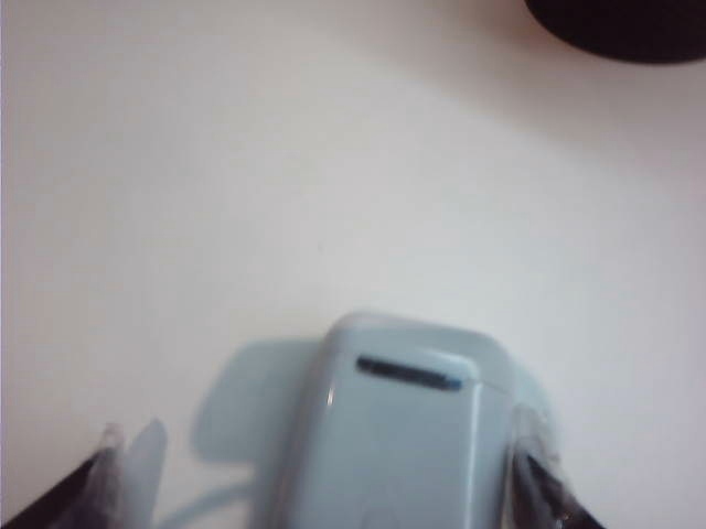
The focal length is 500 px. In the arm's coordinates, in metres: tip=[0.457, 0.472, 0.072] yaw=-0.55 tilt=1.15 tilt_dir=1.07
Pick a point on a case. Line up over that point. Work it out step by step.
Case: pixel (397, 441)
Going straight down, the gripper lands at: (312, 458)
Offset right in the picture ≈ 0.016 m
Offset up in the picture ≈ 0.003 m
Picture right, in the arm's axes = (cos(yaw), sin(yaw)) = (cos(-0.55), sin(-0.55)) = (0.853, -0.523)
Picture up, in the arm's axes = (-sin(yaw), cos(yaw)) = (0.523, 0.853)
Move = offset right × picture right + offset up × picture up = 0.016 × (0.853, -0.523) + 0.003 × (0.523, 0.853) = (0.015, -0.006) m
Target = tip + move = (0.457, 0.472) + (0.015, -0.006) = (0.472, 0.466) m
Length of the move = √(0.015² + (-0.006)²) = 0.016 m
Already lined up (within 0.02 m)? 0.016 < 0.02, so yes
